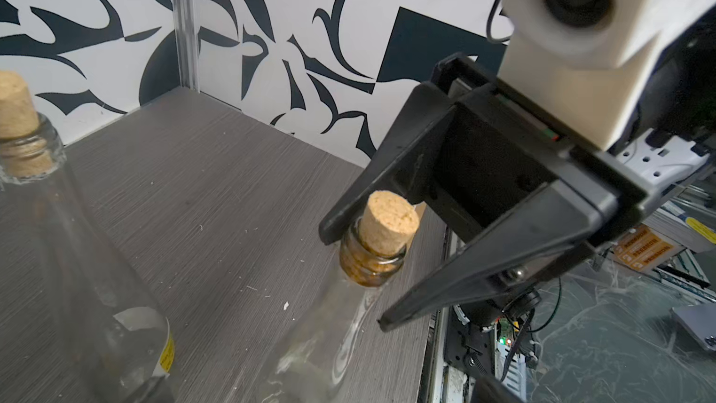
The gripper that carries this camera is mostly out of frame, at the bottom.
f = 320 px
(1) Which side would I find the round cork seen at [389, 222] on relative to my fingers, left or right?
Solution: To center on the round cork seen at [389, 222], the arm must translate right.
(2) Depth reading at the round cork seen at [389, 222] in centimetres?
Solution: The camera sees the round cork seen at [389, 222] at a depth of 12.6 centimetres.
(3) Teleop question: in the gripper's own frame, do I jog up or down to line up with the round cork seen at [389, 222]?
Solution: In the tool frame, pointing straight at the round cork seen at [389, 222] requires the gripper to move up.
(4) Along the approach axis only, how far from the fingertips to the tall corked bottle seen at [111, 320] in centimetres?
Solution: In the gripper's forward direction, the gap from the tips to the tall corked bottle seen at [111, 320] measures 10.4 centimetres.
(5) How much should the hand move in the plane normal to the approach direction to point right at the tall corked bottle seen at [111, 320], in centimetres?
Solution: The in-plane displacement from the gripper axis to the tall corked bottle seen at [111, 320] amounts to 14.3 centimetres to the left and 7.1 centimetres down.
